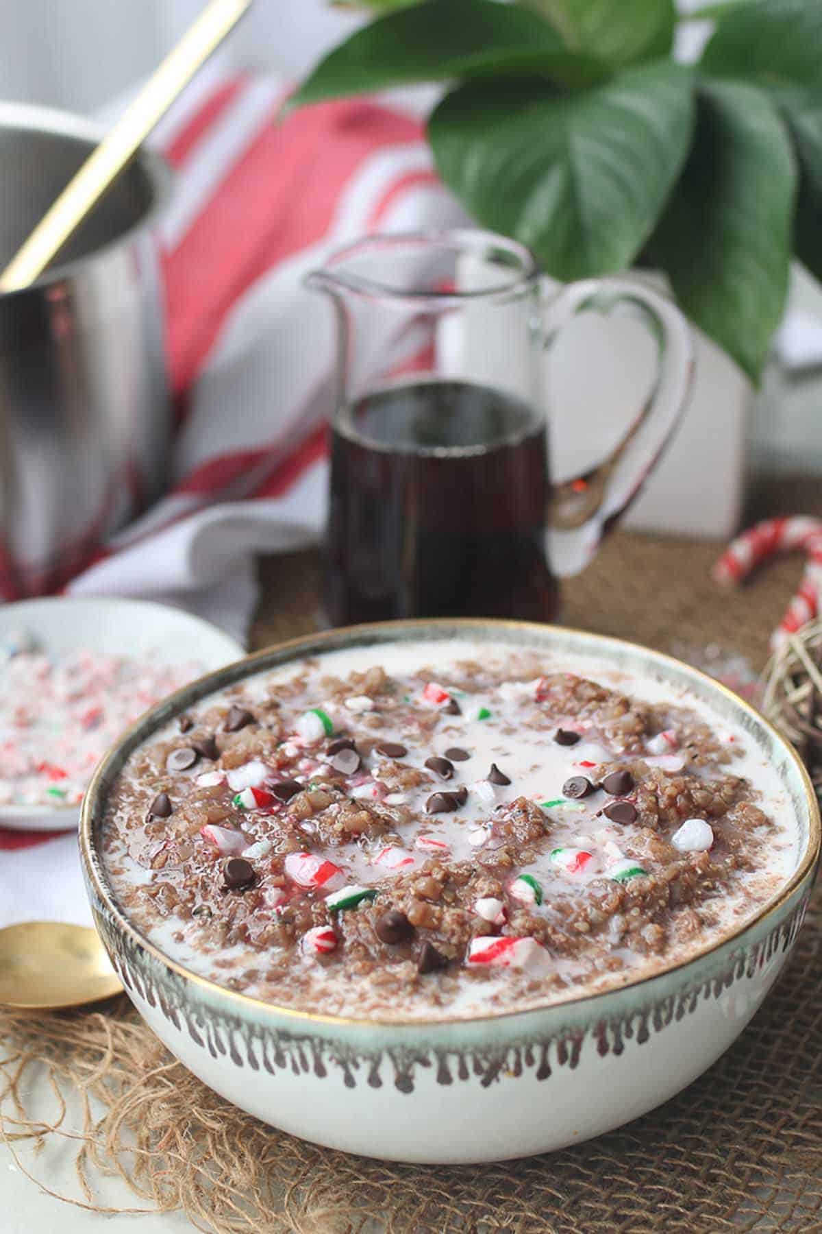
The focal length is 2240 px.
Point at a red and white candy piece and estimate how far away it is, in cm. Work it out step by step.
Pixel: (509, 954)
Endpoints: (468, 949), (550, 959)
Size in the image = sqrt((550 - 468)^2 + (959 - 949)^2) = 83 px
Actual size ≈ 1.6 cm
Depth = focal length * actual size / size in the image = 2240 * 1.6 / 83 = 43.2 cm
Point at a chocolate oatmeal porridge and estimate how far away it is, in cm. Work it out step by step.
Pixel: (442, 829)
Endpoints: (103, 839), (788, 814)
Size in the image = sqrt((788 - 103)^2 + (839 - 814)^2) = 685 px
Actual size ≈ 14.3 cm
Depth = focal length * actual size / size in the image = 2240 * 14.3 / 685 = 46.8 cm
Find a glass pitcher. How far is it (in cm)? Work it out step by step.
Pixel: (470, 430)
Endpoints: (444, 615), (492, 234)
Size in the image = sqrt((492 - 444)^2 + (615 - 234)^2) = 384 px
Actual size ≈ 10.2 cm
Depth = focal length * actual size / size in the image = 2240 * 10.2 / 384 = 59.5 cm
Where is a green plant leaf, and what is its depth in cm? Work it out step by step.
Pixel: (732, 221)
Endpoints: (735, 83), (737, 362)
Size in the image = sqrt((737 - 735)^2 + (362 - 83)^2) = 279 px
Actual size ≈ 7.6 cm
Depth = focal length * actual size / size in the image = 2240 * 7.6 / 279 = 61.0 cm
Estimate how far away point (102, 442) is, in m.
0.64
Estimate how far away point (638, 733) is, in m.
0.49
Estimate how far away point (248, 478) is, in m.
0.71
